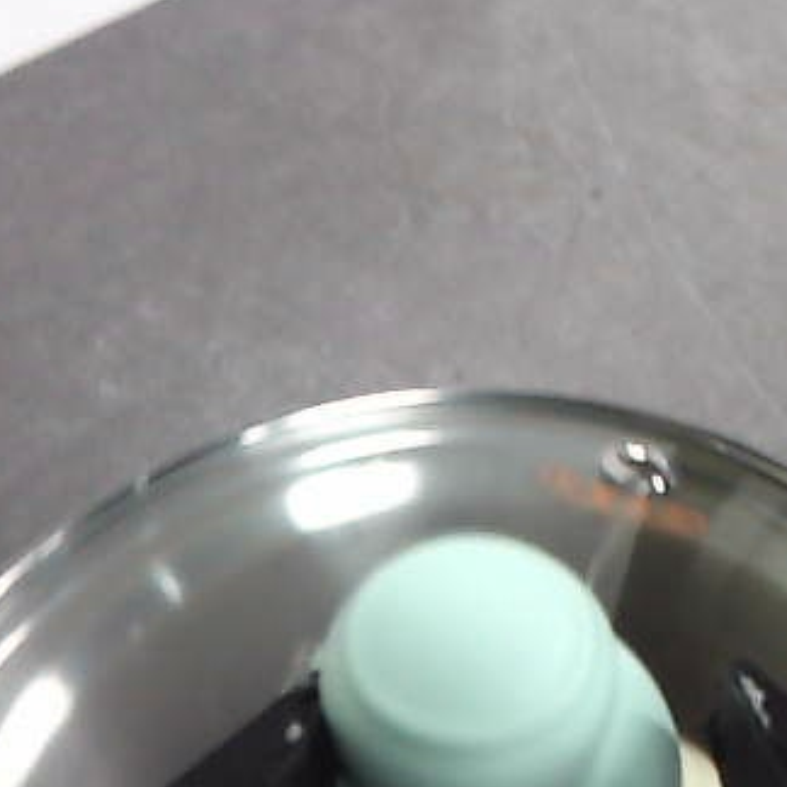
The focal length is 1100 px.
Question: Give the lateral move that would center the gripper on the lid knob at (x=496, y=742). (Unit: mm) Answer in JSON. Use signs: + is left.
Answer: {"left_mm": 5}

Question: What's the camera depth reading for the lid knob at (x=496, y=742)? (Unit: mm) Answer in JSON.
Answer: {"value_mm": 108}

